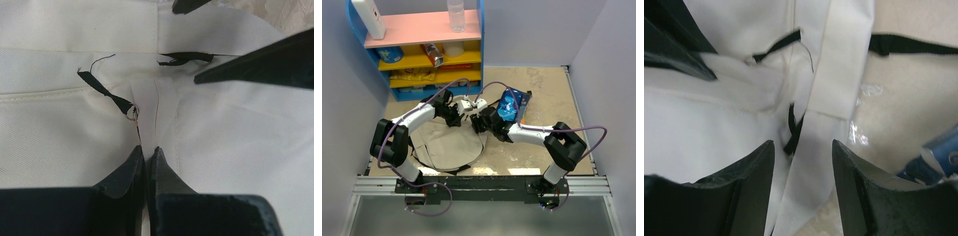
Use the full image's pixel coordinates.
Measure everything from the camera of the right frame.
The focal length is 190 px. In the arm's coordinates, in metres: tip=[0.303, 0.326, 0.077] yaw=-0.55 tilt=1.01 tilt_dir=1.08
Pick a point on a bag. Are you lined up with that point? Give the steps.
Bag: pixel (840, 88)
Going straight down, the gripper lands at: (807, 145)
Error right in the image ≈ 0.033 m
Error up in the image ≈ 0.055 m
Image right, in the arm's axes = (cos(yaw), sin(yaw)) = (cos(-0.55), sin(-0.55)) = (0.853, -0.523)
Image up, in the arm's axes = (-sin(yaw), cos(yaw)) = (0.523, 0.853)
Move = error right · image right + error up · image up = 0.033 · (0.853, -0.523) + 0.055 · (0.523, 0.853) = (0.057, 0.030) m
New position = tip + move = (0.303, 0.326) + (0.057, 0.030) = (0.360, 0.356) m
Distance to move = √(0.057² + 0.030²) = 0.064 m
Lined up (within 0.02 m)? 0.064 ≥ 0.02, so no
